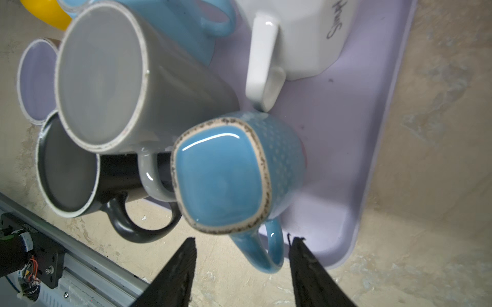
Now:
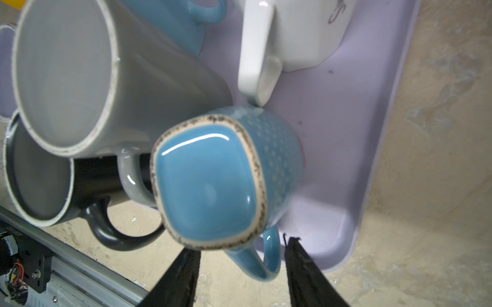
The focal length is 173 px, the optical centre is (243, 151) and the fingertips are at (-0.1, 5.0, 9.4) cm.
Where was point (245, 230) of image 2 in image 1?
[252, 215]
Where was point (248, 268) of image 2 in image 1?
[253, 255]
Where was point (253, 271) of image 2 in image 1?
[257, 261]
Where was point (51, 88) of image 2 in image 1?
[88, 94]
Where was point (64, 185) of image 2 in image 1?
[90, 180]
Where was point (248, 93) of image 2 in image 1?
[255, 100]
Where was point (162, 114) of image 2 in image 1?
[179, 118]
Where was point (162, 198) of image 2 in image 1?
[180, 189]
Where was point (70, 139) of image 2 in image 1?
[103, 137]
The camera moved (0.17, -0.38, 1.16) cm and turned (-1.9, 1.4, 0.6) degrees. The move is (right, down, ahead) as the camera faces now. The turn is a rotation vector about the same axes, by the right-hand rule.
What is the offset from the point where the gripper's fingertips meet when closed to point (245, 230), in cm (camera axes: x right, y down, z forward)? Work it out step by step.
In image 1: (252, 215)
Lens distortion: small
With the camera's turn undone = (252, 215) rotated by (1.9, -1.4, -0.6) degrees = (248, 208)
Parallax in y = 208 - 230 = -22 px
Pixels from centre = 208 - 151 = 57 px
Depth = (focal length * move down - pixels from centre * move ahead) / parallax = (173 * (-0.38) - 57 * 1.16) / (-22) = (-65.74 - 66.12) / (-22) = -131.86 / (-22) = 6.0 cm
Right of the camera = (x - centre x) * depth / focal length = (245 - 243) * 6.0 / 173 = 0.1 cm
Down from the camera = (y - centre y) * depth / focal length = (230 - 151) * 6.0 / 173 = 2.7 cm
From the fingertips = (right, down, depth) - fingertips = (0.1, 2.7, 6.0) - (-0.1, 5.0, 9.4) = (0.2, -2.3, -3.4) cm
Between the fingers? no
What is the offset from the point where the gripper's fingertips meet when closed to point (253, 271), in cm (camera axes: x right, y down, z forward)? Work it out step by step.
In image 1: (257, 261)
Lens distortion: small
With the camera's turn undone = (257, 261) rotated by (1.9, -1.4, -0.6) degrees = (254, 253)
Parallax in y = 253 - 271 = -18 px
Pixels from centre = 253 - 151 = 102 px
Depth = (focal length * move down - pixels from centre * move ahead) / parallax = (173 * (-0.38) - 102 * 1.16) / (-18) = (-65.74 - 118.32) / (-18) = -184.06 / (-18) = 10.2 cm
Right of the camera ≈ 0.6 cm
Down from the camera ≈ 6.6 cm
From the fingertips = (right, down, depth) - fingertips = (0.6, 6.6, 10.2) - (-0.1, 5.0, 9.4) = (0.7, 1.6, 0.8) cm
Between the fingers? maybe
